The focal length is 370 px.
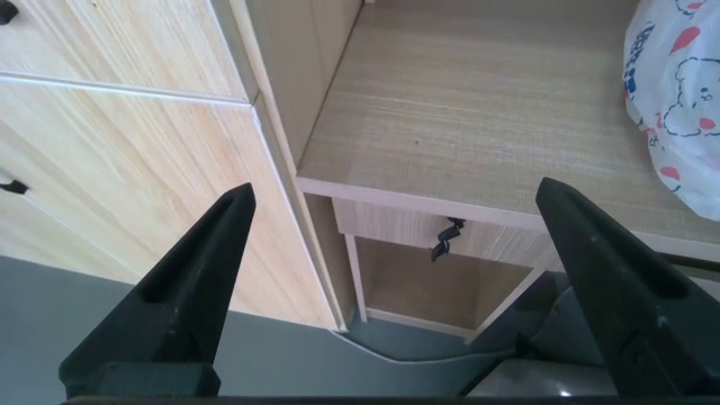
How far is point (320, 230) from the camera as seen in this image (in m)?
0.513

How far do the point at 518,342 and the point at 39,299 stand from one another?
140.8 centimetres

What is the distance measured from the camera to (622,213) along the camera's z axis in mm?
352

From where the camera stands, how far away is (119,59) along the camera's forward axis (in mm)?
270

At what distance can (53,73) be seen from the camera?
29.6 centimetres

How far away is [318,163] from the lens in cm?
39.0

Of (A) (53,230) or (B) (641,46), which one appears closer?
(B) (641,46)

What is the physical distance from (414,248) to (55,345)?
105.7 cm

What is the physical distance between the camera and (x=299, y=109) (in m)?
0.362

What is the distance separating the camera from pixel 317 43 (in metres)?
0.380

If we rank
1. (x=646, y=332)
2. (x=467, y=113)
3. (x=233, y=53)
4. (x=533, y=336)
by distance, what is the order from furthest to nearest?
(x=533, y=336), (x=467, y=113), (x=233, y=53), (x=646, y=332)

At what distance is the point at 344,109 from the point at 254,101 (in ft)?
0.513

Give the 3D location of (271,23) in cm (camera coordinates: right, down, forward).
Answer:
(-6.5, -13.9, 27.3)

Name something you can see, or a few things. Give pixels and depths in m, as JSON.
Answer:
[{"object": "small black latch", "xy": [447, 237], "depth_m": 0.408}, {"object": "bag", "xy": [675, 101], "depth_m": 0.317}, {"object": "worktop", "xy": [473, 101], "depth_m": 0.431}]

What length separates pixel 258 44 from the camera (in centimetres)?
25.8

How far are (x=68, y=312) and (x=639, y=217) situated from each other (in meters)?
1.400

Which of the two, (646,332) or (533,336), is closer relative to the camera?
(646,332)

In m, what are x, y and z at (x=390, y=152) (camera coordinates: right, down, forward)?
(0.035, -0.061, 0.395)
